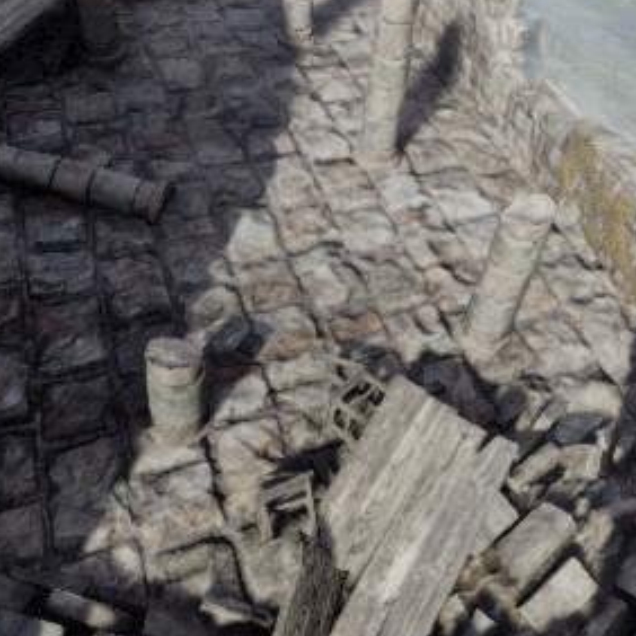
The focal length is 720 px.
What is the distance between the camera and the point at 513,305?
833 cm

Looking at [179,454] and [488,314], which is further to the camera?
[488,314]

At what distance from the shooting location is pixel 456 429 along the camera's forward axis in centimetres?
718

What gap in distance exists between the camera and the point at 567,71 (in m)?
20.5

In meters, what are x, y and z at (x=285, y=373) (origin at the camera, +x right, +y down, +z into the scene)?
(-0.35, 0.61, 8.59)

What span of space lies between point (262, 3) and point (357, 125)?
418cm

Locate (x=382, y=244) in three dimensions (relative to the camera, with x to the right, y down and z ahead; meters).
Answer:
(0.94, -1.07, 10.14)

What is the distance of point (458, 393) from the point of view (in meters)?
8.64

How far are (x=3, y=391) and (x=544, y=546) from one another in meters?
5.76

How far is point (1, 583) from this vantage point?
6750 mm

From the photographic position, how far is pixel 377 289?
31.5 feet

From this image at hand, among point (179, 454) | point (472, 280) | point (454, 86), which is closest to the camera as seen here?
point (179, 454)

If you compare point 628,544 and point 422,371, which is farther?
point 422,371

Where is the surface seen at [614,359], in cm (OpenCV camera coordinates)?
(385, 51, 915)

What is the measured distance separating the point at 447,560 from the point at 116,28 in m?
9.78

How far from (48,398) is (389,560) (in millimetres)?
3981

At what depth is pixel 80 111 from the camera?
11.3 metres

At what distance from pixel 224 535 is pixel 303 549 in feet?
3.38

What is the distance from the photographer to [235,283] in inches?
370

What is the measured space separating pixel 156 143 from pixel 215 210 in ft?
5.61

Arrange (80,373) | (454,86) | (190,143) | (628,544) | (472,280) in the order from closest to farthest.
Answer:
(628,544)
(80,373)
(472,280)
(190,143)
(454,86)

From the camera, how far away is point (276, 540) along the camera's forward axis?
6882mm
